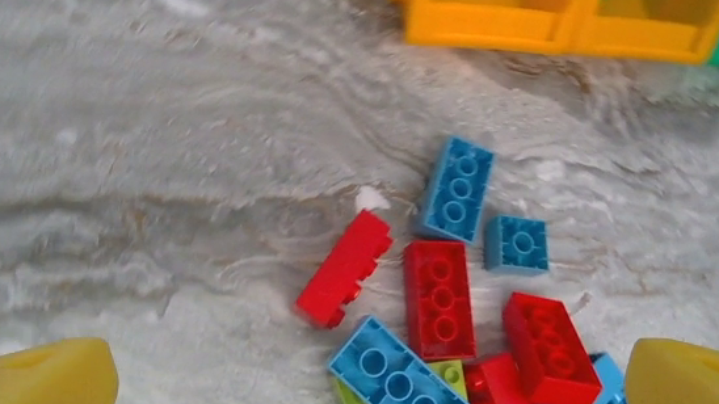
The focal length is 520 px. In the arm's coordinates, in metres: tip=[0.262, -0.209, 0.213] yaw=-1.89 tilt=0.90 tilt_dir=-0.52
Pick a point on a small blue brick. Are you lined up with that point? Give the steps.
Small blue brick: pixel (383, 371)
Spot straight below the gripper: (280, 394)
Gap right in the image ≈ 0.045 m
Gap up in the image ≈ 0.010 m
Image right, in the arm's axes = (cos(yaw), sin(yaw)) = (cos(-1.89), sin(-1.89)) = (-0.314, -0.949)
Image up, in the arm's axes = (-sin(yaw), cos(yaw)) = (0.949, -0.314)
Move = gap right * image right + gap up * image up = 0.045 * (-0.314, -0.949) + 0.010 * (0.949, -0.314) = (-0.005, -0.046) m
Target = tip + move = (0.262, -0.209) + (-0.005, -0.046) = (0.257, -0.255) m
Length of the move = sqrt((-0.005)^2 + (-0.046)^2) = 0.046 m
Lined up (within 0.02 m)? 0.046 >= 0.02, so no
